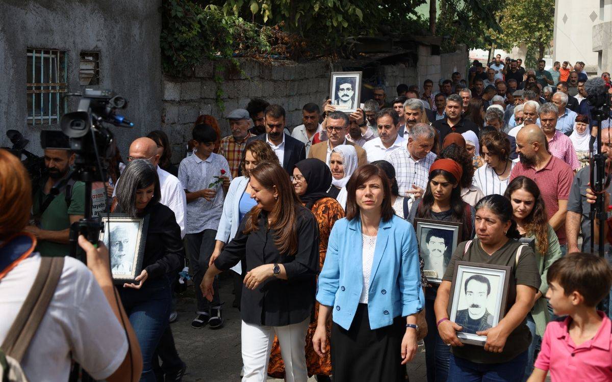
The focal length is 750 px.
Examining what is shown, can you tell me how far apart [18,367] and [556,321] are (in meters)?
2.58

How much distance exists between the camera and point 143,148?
242 inches

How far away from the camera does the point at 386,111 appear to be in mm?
8617

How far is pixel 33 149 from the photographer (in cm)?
746

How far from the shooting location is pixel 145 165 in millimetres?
4988

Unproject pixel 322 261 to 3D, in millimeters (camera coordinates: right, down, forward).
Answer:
(122, 520, 5492)

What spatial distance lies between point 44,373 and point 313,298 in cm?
295

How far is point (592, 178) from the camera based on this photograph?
551 cm

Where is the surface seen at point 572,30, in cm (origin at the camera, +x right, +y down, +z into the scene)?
(1221, -736, 3409)

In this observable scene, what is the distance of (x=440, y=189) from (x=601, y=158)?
1.20 metres

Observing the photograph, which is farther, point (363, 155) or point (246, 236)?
point (363, 155)

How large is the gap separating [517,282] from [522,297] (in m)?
0.10

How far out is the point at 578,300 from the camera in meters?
3.54

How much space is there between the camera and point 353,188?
4688 mm

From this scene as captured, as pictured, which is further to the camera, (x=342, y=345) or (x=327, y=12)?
(x=327, y=12)

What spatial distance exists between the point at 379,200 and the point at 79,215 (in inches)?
76.7

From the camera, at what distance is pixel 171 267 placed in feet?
16.3

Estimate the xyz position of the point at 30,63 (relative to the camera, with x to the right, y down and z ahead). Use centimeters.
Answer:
(-277, -128, 751)

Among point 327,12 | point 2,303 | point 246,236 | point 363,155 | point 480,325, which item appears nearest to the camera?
point 2,303

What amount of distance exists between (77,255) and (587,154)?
25.9 feet

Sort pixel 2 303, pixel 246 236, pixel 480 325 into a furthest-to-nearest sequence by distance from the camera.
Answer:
pixel 246 236 → pixel 480 325 → pixel 2 303

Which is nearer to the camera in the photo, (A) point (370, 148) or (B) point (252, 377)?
(B) point (252, 377)

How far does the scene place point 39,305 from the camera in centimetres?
221
